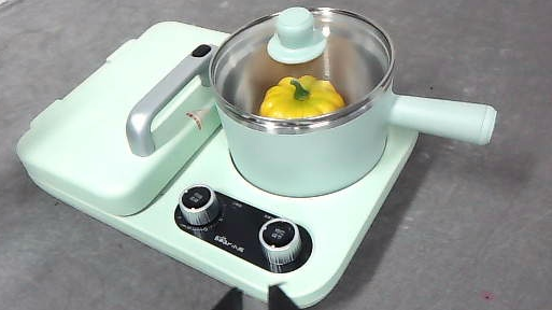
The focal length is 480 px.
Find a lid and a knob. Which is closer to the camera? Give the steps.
Lid: pixel (334, 45), depth ≈ 43.6 cm
Knob: pixel (279, 236), depth ≈ 39.4 cm
Comparison: 39.4 < 43.6
Closer to the camera: knob
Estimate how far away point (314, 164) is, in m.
0.40
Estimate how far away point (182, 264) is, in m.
0.48
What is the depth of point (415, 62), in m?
0.62
